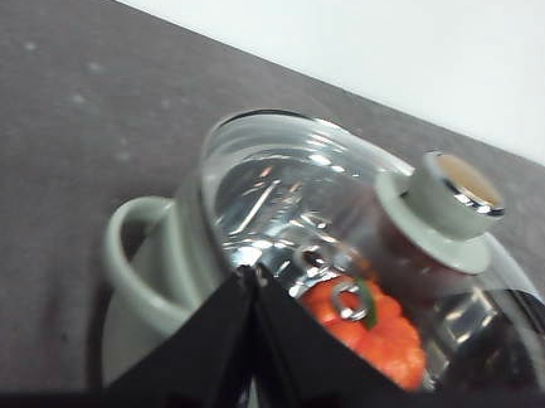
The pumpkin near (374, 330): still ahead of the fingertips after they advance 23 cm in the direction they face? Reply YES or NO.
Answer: NO
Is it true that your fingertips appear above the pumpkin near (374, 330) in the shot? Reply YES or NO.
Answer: YES
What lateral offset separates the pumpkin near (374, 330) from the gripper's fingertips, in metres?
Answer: right: 0.067 m
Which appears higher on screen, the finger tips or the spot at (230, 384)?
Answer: the finger tips
